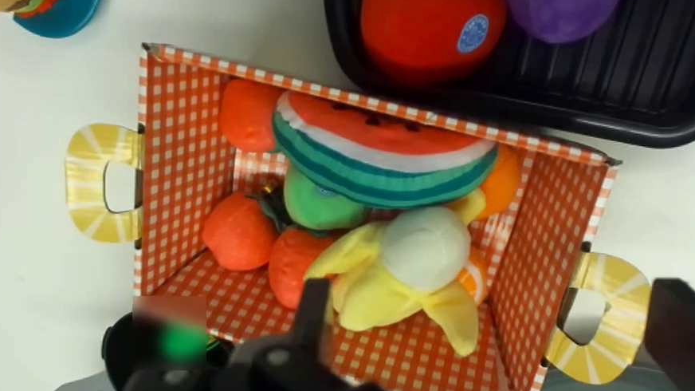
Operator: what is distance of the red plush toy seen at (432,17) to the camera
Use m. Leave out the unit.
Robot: 0.317
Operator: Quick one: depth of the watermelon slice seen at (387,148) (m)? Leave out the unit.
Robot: 0.320
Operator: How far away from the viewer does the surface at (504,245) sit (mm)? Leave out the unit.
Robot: 421
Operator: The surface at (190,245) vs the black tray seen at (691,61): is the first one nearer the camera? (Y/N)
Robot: N.
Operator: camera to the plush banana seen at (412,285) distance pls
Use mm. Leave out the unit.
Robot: 352
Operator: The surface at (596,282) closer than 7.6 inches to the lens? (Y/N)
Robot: N.
